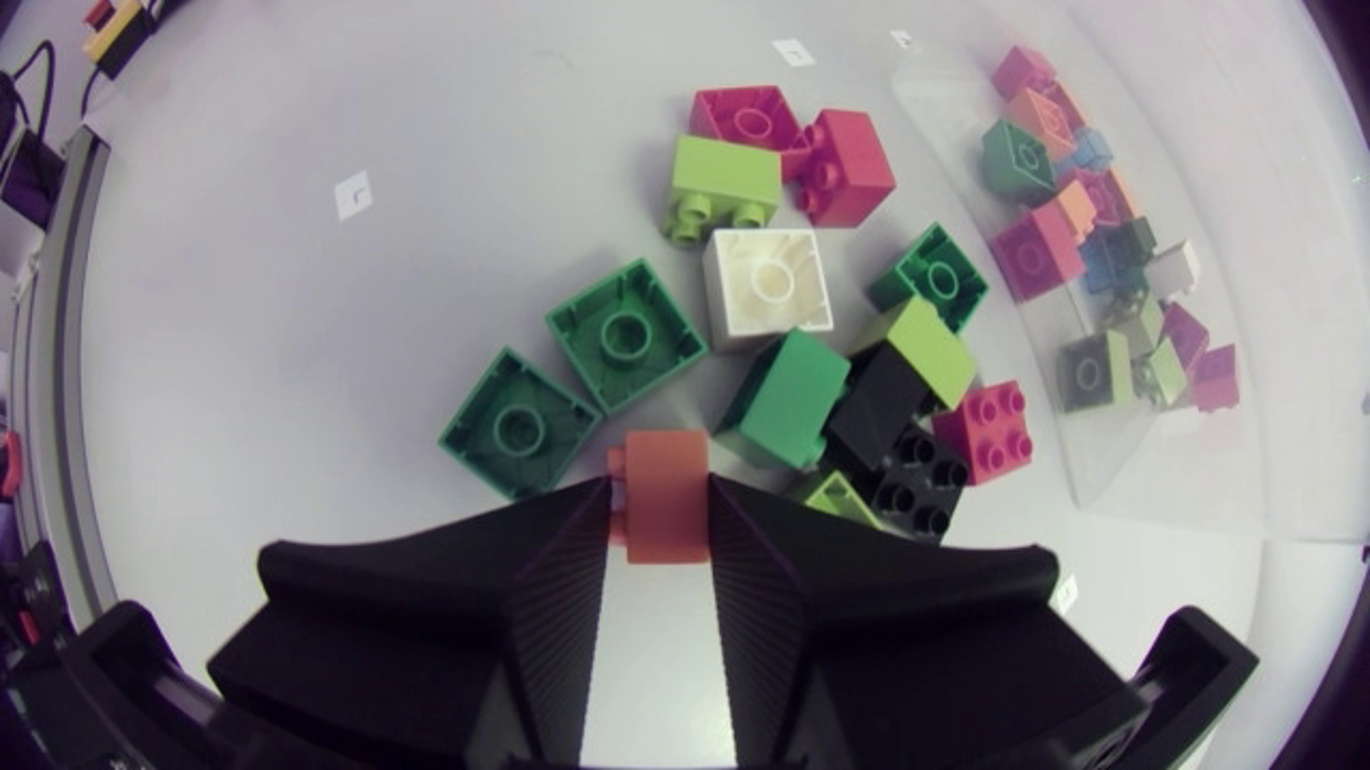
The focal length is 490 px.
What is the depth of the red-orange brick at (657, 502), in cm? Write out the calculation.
Physical span ≈ 3.1 cm
Edges: (656, 431), (659, 564)
Span in pixels = √((659 − 656)² + (564 − 431)²) = 133 px
Depth = focal length × physical span ÷ span in pixels = 490 × 3.1 ÷ 133 = 11.4 cm
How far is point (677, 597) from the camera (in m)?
0.134
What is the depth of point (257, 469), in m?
0.124
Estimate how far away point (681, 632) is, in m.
0.132
